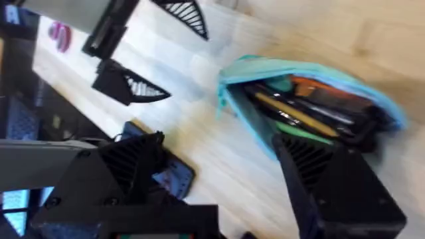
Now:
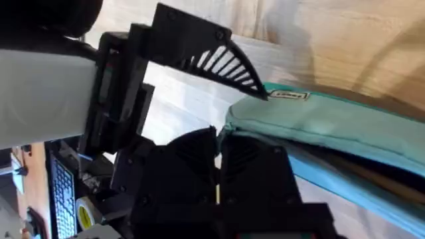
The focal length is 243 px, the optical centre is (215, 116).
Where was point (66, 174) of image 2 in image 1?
[31, 119]
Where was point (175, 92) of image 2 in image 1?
[157, 45]
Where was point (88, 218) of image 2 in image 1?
hidden
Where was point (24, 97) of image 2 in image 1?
out of view
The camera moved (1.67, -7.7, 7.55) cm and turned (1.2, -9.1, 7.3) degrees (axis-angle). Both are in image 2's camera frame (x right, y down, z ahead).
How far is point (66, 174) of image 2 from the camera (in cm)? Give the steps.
Same point in image 1: (31, 119)
Lens distortion: small
With the camera's turn undone = (31, 119) rotated by (-1.2, 9.1, -7.3) degrees = (87, 142)
Disparity in y = 142 - 174 = -32 px
Pixels from centre = 142 - 116 = 26 px
Depth = (focal length × move down - pixels from centre × move ahead) / disparity = (243 × (-7.7) - 26 × 7.55) / (-32) = (-1871.1 - 196.3) / (-32) = -2067.4 / (-32) = 64.6 cm
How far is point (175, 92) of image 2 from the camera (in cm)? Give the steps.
Same point in image 1: (157, 45)
Lens distortion: small
With the camera's turn undone = (157, 45) rotated by (-1.2, 9.1, -7.3) degrees = (189, 58)
Disparity in y = 58 - 92 = -34 px
Pixels from centre = 58 - 116 = -58 px
Depth = (focal length × move down - pixels from centre × move ahead) / disparity = (243 × (-7.7) - (-58) × 7.55) / (-34) = (-1871.1 - (-437.9)) / (-34) = -1433.2 / (-34) = 42.2 cm
